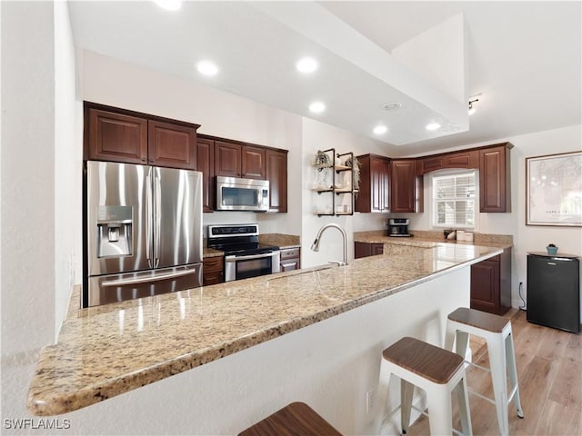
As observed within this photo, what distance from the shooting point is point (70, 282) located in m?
1.00

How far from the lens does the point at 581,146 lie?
3340 millimetres

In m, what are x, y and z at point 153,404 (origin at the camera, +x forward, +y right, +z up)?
(0.76, -0.39, -0.54)

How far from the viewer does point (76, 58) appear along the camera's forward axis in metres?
1.29

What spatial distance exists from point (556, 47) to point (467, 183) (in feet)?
7.71

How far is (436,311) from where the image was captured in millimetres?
1929

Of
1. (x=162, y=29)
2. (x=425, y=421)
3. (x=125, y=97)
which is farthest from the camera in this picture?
(x=125, y=97)

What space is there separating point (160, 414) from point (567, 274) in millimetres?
4295

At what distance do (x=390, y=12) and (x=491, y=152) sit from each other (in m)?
2.90

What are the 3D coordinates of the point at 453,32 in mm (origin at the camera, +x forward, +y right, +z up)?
(1956, 1190, 1364)

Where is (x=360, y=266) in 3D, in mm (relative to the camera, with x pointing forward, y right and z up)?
(1650, 430, -301)

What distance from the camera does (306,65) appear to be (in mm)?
1233

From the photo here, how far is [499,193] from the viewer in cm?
368

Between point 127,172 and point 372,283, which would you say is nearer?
point 372,283

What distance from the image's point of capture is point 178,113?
3.37 m

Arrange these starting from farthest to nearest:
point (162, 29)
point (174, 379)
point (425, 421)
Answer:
1. point (425, 421)
2. point (162, 29)
3. point (174, 379)

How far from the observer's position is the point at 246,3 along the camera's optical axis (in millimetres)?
898

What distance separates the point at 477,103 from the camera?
3148 millimetres

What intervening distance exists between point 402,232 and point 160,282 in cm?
410

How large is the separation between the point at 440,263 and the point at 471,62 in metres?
2.02

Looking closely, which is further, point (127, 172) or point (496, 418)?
point (127, 172)

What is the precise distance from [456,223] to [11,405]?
16.8 feet

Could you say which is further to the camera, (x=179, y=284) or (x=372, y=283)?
(x=179, y=284)
